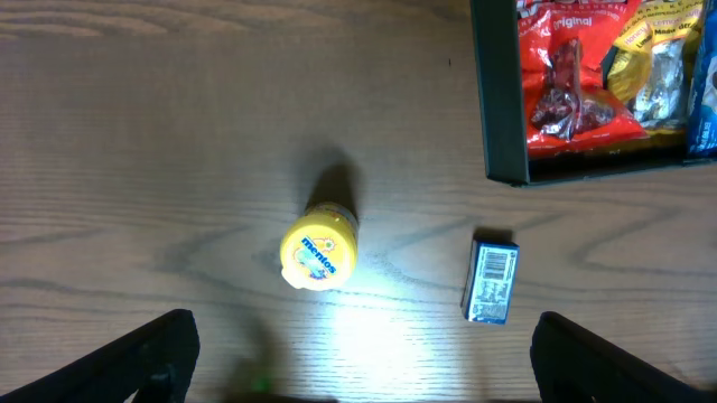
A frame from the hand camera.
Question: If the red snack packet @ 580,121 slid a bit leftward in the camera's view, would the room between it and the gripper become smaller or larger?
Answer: smaller

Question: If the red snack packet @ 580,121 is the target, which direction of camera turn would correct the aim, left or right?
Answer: right

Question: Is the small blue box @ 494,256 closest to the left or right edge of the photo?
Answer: right

